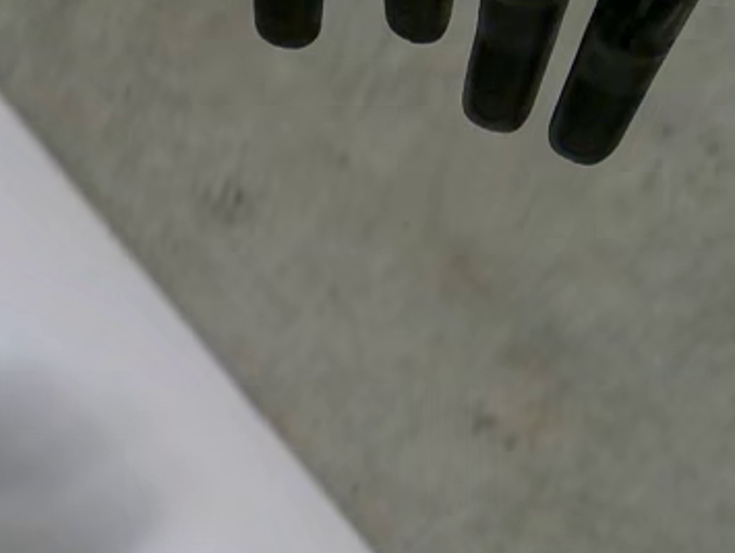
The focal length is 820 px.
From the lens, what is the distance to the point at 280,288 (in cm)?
50.2

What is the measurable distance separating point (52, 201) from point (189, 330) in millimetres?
114

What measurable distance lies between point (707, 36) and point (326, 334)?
0.26 m

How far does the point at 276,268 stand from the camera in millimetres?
501

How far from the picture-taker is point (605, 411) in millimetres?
487

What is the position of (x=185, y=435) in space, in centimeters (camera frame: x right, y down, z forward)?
(-9.5, 8.3, 41.6)

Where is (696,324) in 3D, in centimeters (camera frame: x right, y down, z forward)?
(18.0, 2.7, 47.7)

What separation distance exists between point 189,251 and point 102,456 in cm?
18.7

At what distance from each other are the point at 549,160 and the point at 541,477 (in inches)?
7.26

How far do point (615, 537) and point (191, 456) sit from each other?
0.846 feet

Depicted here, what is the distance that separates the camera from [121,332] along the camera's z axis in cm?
43.1

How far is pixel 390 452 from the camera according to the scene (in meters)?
0.50

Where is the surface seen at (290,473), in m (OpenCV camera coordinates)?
(-0.046, 0.119, 0.487)

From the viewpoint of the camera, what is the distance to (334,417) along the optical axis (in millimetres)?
505

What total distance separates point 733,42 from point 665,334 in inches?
6.21

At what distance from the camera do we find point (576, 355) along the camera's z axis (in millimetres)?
486

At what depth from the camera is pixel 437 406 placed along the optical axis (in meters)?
0.50

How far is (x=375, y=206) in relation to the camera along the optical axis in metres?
0.49
